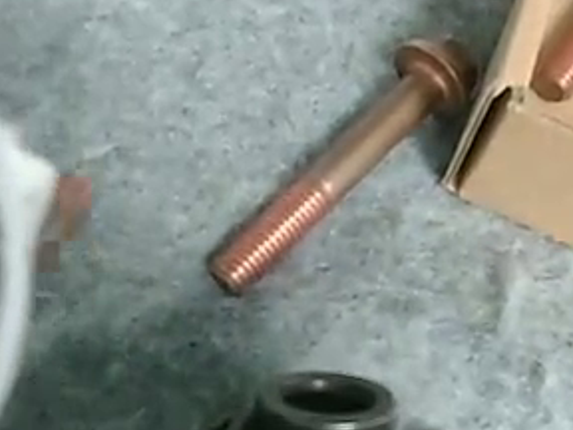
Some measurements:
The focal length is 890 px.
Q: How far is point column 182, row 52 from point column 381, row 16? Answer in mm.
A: Approximately 49 millimetres.
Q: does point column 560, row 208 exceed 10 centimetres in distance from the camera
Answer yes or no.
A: yes
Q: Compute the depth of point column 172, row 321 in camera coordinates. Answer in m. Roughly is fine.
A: 0.18 metres, roughly.
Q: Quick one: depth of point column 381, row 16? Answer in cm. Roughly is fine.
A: About 22 centimetres from the camera.
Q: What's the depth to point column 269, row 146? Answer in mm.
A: Around 199 millimetres.
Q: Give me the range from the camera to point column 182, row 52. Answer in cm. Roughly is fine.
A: Approximately 21 centimetres.
